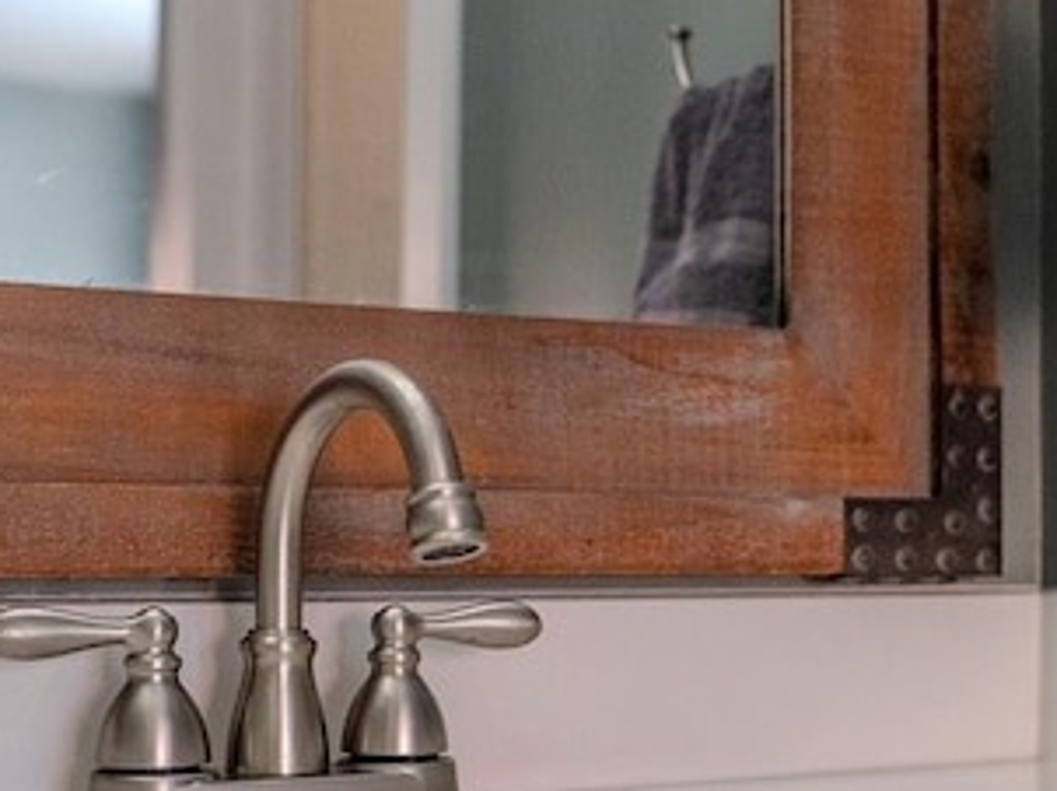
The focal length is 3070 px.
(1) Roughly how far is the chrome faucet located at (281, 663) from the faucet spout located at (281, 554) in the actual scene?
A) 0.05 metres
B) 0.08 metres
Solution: A
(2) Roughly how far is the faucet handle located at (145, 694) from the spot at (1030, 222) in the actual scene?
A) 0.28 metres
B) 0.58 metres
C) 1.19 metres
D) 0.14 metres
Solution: B
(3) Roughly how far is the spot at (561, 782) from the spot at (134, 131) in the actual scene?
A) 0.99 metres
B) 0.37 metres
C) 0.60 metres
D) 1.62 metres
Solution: B
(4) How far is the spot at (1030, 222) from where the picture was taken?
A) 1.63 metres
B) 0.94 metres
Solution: A
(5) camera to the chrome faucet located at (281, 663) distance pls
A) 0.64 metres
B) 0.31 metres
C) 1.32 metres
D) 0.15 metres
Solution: C
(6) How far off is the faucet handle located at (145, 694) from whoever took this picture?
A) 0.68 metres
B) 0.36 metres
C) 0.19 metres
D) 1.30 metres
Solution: D
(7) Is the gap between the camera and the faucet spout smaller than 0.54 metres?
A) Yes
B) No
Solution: B
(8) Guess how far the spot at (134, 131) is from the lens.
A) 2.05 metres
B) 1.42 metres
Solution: B
